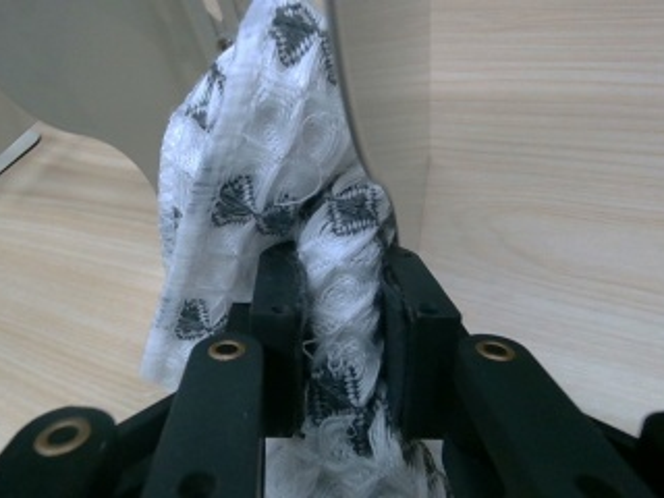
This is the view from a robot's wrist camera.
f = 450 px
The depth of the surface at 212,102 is 3.3 inches.
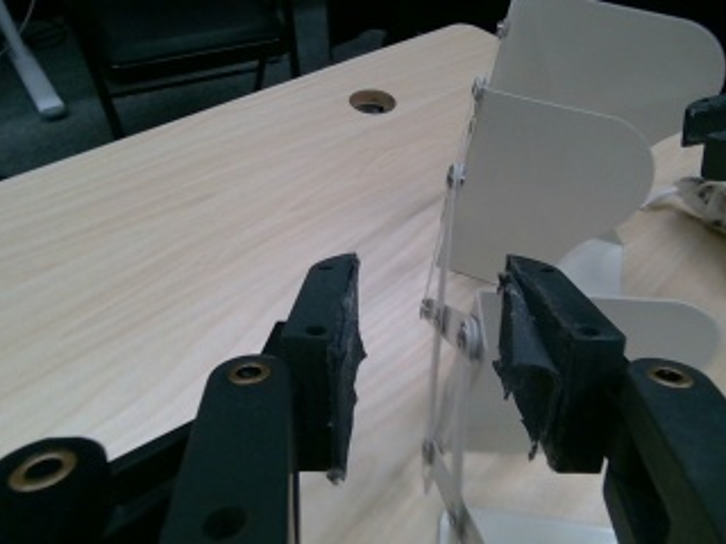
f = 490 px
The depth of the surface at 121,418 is 11.2 inches.
